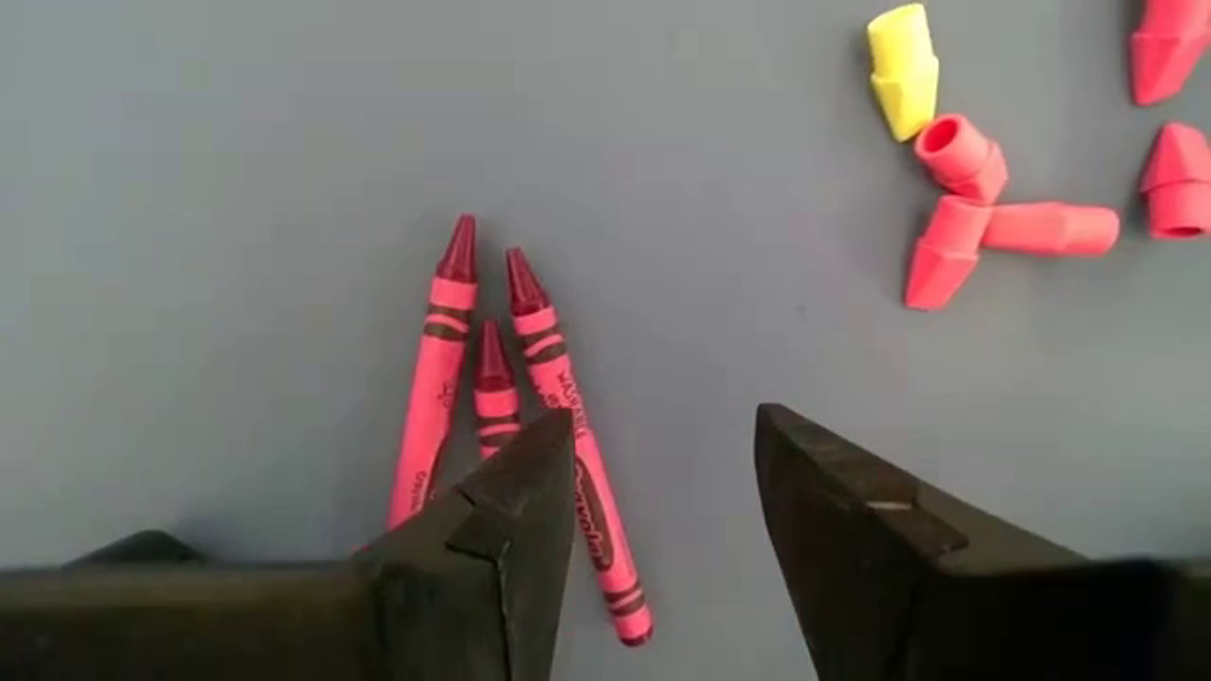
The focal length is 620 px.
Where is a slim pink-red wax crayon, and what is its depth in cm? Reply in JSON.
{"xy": [536, 322], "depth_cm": 12.1}
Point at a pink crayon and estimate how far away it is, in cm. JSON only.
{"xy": [498, 405], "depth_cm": 12.3}
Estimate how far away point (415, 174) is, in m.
0.12
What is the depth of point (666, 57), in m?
0.12
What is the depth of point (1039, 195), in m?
0.14
